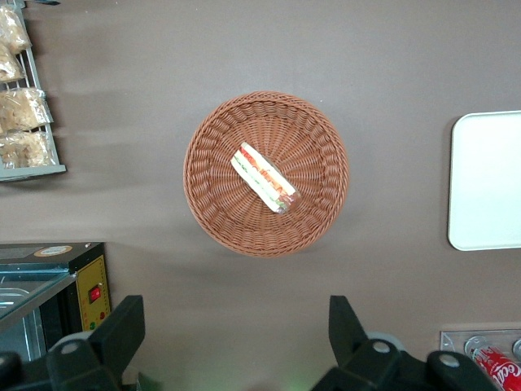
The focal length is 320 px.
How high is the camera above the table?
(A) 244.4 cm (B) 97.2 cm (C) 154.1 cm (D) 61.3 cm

D

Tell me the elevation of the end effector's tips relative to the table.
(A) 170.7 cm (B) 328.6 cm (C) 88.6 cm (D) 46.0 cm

D

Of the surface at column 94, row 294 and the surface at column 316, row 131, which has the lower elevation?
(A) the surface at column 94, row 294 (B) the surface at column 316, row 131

B

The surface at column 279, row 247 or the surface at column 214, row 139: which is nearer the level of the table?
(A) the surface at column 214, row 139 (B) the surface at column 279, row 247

A

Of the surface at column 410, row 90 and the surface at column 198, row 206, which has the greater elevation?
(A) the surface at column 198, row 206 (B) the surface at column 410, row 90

A

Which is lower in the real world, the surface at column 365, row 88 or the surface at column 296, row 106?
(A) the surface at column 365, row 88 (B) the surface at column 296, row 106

A

